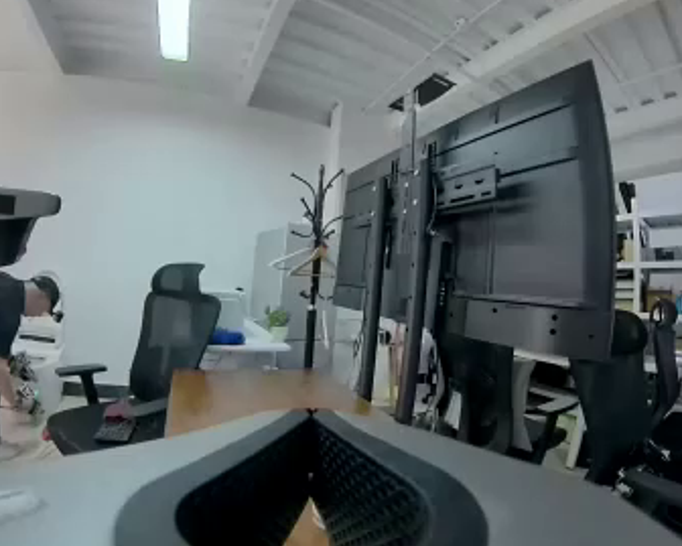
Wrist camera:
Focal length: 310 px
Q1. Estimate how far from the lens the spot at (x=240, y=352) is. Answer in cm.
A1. Roughly 146.3 centimetres.

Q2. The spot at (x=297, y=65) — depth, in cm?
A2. Somewhere near 232.3 centimetres.

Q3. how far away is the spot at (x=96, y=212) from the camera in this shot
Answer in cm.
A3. Looks like 202.0 centimetres.

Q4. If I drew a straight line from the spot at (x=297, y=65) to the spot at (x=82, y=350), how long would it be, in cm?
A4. Somewhere around 298.1 centimetres.

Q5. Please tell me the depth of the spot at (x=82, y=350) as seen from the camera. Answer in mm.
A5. 1912 millimetres or so.

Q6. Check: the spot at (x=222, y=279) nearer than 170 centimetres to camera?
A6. No

